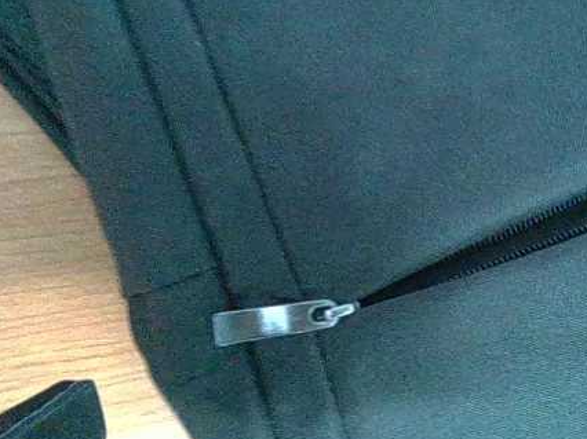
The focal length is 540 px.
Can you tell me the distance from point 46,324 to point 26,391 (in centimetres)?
2.3

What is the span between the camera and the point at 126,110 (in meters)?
0.158

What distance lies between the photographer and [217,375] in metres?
0.154

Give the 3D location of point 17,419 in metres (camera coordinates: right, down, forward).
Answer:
(-0.041, 0.030, 0.083)

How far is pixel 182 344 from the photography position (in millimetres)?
155

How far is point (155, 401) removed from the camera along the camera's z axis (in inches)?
8.09

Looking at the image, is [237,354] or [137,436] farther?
[137,436]

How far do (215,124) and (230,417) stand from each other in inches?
3.28

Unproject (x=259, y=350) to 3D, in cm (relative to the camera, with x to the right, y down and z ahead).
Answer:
(-0.9, 3.7, 15.3)

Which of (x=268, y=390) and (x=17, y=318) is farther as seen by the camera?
(x=17, y=318)

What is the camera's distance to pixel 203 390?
15.5cm

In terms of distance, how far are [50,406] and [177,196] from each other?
0.077m

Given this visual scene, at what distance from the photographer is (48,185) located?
208 millimetres

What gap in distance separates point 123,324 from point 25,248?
4.4 centimetres

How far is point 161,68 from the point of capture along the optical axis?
0.157 metres

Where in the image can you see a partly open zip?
(571,225)

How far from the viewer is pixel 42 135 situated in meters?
0.210
